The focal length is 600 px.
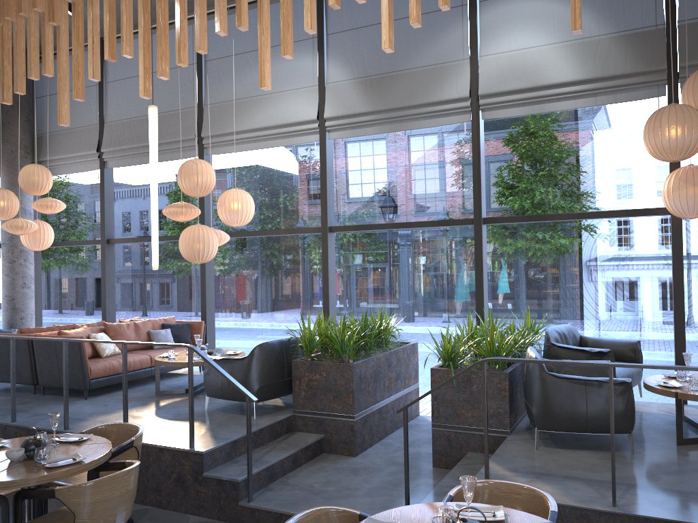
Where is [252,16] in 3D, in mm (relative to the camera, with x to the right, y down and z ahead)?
(-1377, -3499, 8631)

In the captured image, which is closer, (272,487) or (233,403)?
(272,487)

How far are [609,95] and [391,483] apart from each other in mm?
4649

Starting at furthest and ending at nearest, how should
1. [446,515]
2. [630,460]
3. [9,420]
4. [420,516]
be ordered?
1. [9,420]
2. [630,460]
3. [420,516]
4. [446,515]

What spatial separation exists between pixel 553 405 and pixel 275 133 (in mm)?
5377

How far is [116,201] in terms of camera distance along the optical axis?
34470 millimetres

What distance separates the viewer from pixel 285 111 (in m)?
8.33

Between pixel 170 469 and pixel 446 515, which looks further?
pixel 170 469

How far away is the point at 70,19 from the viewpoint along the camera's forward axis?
9.21 metres

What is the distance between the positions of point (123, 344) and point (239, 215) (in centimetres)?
252

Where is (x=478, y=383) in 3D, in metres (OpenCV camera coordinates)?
(1.14, 1.07, 5.30)

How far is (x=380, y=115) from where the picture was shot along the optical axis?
7.69m

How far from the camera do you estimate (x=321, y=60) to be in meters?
8.10

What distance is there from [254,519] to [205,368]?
1.99m

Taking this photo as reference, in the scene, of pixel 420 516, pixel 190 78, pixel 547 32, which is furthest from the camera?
pixel 190 78

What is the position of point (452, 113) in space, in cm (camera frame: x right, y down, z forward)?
(125, -180, 732)

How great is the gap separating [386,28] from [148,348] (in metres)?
5.73

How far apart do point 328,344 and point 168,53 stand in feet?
10.5

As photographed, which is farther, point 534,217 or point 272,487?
point 534,217

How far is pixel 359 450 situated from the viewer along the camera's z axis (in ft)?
19.4

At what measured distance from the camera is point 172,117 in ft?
30.3

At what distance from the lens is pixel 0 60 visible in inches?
265

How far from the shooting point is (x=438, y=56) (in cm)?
739
